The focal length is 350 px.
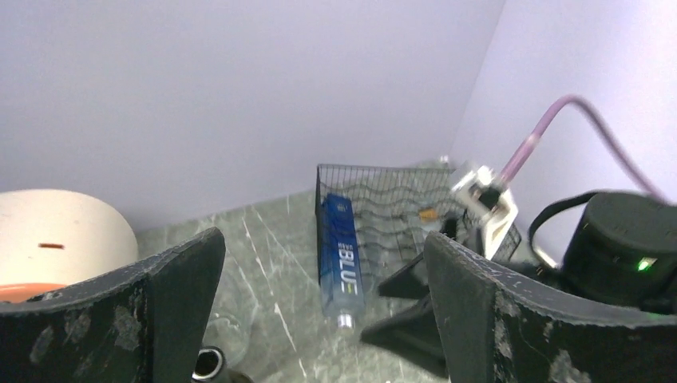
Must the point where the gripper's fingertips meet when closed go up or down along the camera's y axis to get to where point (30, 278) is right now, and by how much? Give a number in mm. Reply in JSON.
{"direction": "down", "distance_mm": 74}

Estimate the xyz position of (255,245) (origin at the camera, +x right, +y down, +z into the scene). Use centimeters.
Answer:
(-17.5, 11.1, 73.8)

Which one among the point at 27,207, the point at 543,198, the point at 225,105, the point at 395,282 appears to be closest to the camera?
the point at 395,282

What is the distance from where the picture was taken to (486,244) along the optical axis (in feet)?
0.867

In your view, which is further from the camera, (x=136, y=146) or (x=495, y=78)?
(x=495, y=78)

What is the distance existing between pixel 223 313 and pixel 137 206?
290 millimetres

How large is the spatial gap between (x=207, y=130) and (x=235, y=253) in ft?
0.839

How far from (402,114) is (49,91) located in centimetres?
70.2

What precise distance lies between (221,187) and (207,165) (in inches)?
2.67

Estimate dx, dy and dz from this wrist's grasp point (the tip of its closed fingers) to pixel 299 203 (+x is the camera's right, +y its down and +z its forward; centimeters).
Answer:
(-8.6, 0.7, 69.6)

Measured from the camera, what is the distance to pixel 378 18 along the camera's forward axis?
0.681 m

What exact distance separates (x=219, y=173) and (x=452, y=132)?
65.9 cm

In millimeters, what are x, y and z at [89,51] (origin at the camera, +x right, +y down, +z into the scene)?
(-371, -212, 508)

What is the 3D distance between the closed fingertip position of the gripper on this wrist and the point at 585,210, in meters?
0.194

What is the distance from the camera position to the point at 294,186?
2.831 feet

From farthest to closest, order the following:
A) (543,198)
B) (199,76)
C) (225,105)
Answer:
1. (543,198)
2. (225,105)
3. (199,76)

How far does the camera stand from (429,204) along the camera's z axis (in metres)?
0.888

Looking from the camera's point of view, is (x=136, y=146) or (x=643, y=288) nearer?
(x=643, y=288)

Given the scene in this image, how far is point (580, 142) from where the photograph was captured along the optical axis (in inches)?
28.18

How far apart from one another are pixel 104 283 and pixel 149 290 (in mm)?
10

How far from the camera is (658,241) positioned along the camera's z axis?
20.6 cm

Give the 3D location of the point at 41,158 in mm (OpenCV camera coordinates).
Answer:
(-493, -59, 568)

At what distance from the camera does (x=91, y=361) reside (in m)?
0.069

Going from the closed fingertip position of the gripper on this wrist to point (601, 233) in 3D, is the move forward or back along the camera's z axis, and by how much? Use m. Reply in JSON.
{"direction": "forward", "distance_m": 0.067}

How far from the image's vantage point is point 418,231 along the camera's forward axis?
0.795 m

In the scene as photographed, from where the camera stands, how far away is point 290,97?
0.704 meters
